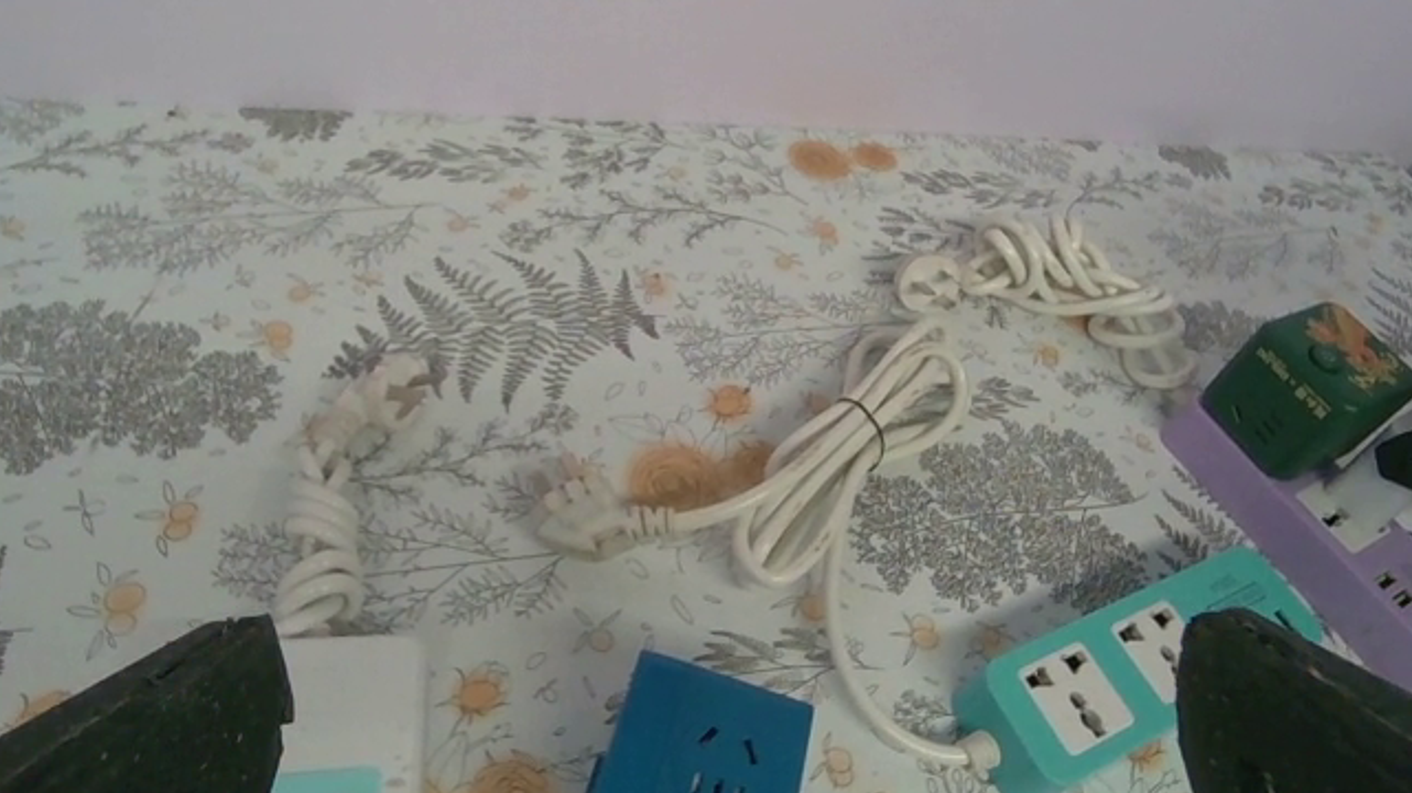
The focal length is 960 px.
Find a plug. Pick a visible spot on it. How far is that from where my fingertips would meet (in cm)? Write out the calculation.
Where the fingertips would meet: at (724, 666), depth ~ 9.5 cm
Plug: at (692, 787), depth ~ 27.8 cm
Forward = object depth - fingertip depth = 27.8 - 9.5 = 18.3 cm
Right of the fingertips ~ -0.6 cm
Down from the fingertips ~ 10.2 cm
Distance = sqrt(forward**2 + right**2 + down**2) = sqrt(18.3**2 + (-0.6)**2 + 10.2**2) = 21.0 cm
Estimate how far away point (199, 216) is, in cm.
46.9
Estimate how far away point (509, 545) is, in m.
0.383
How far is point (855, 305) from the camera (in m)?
0.518
